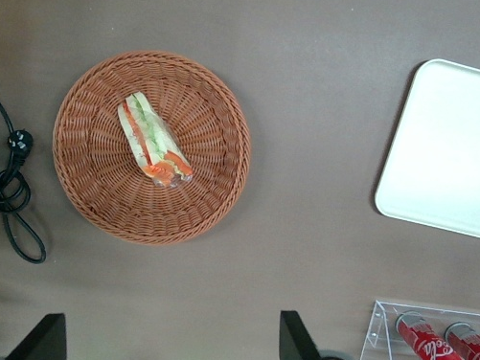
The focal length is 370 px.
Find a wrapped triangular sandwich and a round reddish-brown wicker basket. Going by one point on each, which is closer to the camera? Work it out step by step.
Wrapped triangular sandwich: at (153, 139), depth ≈ 50.2 cm
Round reddish-brown wicker basket: at (90, 176), depth ≈ 58.9 cm
Depths: 50.2 < 58.9
Closer: wrapped triangular sandwich
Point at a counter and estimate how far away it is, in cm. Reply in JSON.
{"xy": [300, 13], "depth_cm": 57.7}
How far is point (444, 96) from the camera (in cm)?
60.2
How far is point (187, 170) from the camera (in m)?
0.531
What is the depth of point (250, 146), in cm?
61.5
